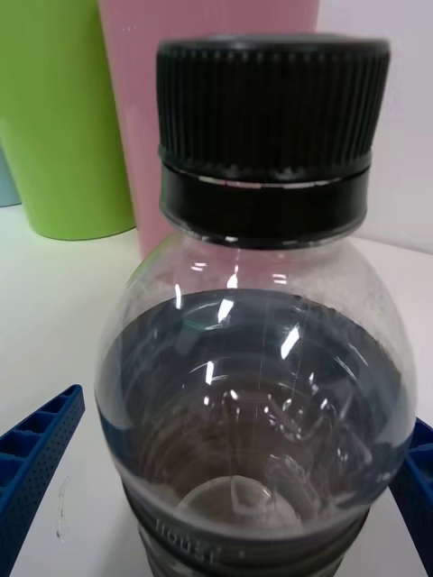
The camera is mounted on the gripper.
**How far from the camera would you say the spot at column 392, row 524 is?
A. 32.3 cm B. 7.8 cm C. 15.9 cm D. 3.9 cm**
C

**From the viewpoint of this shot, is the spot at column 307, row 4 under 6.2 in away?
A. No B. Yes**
A

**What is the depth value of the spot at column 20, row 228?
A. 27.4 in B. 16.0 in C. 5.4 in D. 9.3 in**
B

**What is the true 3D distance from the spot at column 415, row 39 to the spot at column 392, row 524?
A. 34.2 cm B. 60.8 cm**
A

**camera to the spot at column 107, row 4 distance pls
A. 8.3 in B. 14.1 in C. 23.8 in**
A

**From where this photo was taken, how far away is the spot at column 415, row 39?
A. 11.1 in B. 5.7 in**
A

